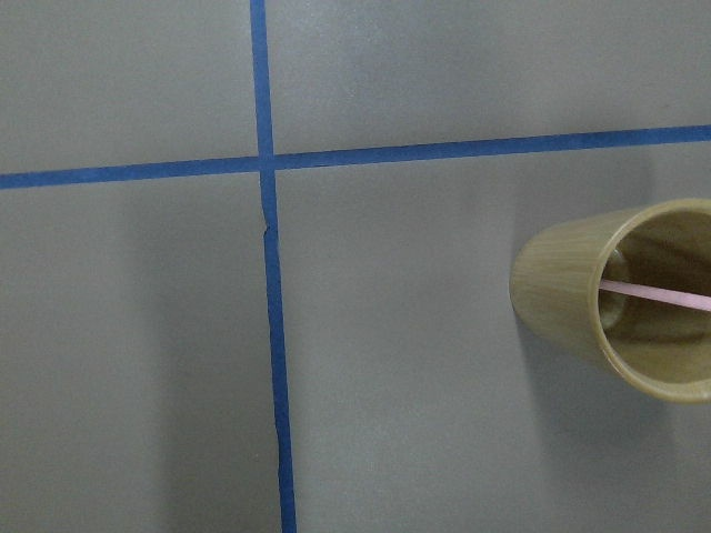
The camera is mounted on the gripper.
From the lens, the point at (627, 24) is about 33 cm away.
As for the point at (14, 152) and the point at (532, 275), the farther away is the point at (14, 152).
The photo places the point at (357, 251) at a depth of 34 cm.
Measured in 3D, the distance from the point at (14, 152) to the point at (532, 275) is 35 cm.
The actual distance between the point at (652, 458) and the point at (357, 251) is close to 24 cm.
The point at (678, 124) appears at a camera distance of 33 cm.
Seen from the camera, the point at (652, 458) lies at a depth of 34 cm.
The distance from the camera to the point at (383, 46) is 33 cm.
